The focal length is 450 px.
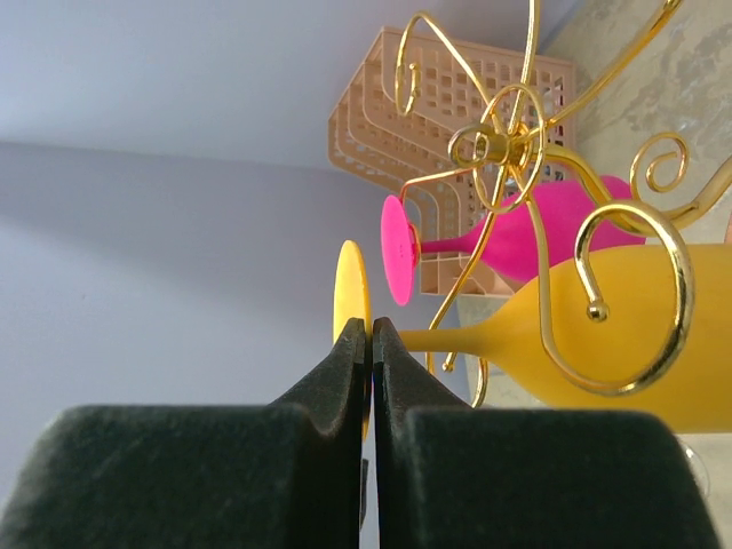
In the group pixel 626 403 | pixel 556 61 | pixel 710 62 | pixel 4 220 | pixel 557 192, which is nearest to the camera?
pixel 626 403

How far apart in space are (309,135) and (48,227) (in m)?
0.499

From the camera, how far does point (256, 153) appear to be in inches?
35.62

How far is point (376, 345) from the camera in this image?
0.117 meters

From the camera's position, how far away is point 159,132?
81.9 cm

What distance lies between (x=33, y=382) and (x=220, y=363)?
29.6cm

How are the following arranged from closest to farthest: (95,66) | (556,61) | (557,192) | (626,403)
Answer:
(626,403), (557,192), (556,61), (95,66)

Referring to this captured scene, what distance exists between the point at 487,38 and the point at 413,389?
724mm

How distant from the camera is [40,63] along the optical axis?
2.134ft

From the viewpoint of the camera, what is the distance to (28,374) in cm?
73.6

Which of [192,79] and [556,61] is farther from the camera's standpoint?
[192,79]

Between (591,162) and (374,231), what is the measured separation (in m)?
0.491

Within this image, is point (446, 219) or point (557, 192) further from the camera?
point (446, 219)

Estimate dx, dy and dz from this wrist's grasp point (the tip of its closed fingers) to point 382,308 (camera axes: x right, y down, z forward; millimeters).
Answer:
(19, 41, 772)

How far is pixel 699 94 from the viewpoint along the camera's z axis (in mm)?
437

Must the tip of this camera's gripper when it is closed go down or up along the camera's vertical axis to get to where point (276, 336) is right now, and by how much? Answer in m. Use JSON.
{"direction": "down", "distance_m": 0.091}

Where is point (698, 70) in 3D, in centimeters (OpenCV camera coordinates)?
(32.1, -20.8, 43.8)

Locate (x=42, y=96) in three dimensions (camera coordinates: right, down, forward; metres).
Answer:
(-0.531, -0.295, 0.711)

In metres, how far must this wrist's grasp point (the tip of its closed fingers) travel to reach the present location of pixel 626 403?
0.097

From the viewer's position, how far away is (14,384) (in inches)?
28.64

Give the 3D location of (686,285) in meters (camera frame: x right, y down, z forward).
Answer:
(0.072, 0.001, 0.102)

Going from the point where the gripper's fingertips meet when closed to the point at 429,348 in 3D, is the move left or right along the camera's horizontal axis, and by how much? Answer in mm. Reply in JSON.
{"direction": "right", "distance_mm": 22}

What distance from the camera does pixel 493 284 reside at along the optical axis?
73.4 centimetres

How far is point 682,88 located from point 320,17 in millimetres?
455

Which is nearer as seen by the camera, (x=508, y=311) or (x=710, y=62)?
(x=508, y=311)

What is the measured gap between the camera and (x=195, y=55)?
660 millimetres

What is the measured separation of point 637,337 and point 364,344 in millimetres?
98
